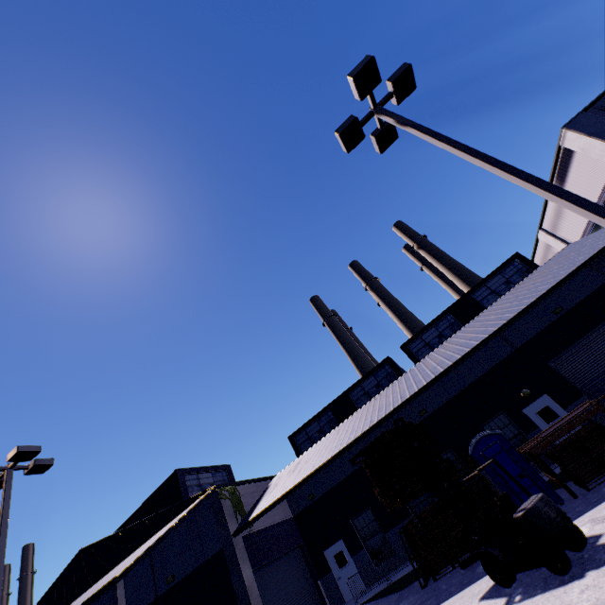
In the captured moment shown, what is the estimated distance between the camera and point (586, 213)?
4.80m

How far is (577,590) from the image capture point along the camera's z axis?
18.6 ft

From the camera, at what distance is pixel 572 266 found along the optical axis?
1302 centimetres

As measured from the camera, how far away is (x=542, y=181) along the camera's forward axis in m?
5.27

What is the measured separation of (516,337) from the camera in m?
17.6

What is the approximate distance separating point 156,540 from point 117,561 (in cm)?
971

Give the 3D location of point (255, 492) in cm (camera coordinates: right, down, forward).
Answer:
(-293, 1191, 1892)

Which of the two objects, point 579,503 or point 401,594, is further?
point 401,594

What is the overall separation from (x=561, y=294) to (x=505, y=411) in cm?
745

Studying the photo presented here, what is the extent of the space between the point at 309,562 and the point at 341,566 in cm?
194

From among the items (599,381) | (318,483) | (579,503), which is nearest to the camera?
(579,503)

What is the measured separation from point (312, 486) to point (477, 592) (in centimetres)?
1323

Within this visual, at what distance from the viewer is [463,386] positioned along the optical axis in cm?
1802

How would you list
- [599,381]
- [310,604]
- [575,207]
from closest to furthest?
[575,207] → [599,381] → [310,604]

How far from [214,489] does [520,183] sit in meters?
18.7

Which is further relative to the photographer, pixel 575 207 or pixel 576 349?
pixel 576 349

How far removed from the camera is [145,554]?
11.8 meters

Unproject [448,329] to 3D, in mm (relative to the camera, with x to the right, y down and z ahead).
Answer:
(10893, 2009, 22562)

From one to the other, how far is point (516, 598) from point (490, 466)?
5582mm

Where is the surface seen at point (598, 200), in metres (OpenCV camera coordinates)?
(14.36, -4.92, 14.66)

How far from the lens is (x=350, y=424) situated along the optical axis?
1800 cm

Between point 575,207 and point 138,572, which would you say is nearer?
point 575,207

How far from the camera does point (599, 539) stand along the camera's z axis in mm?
6793
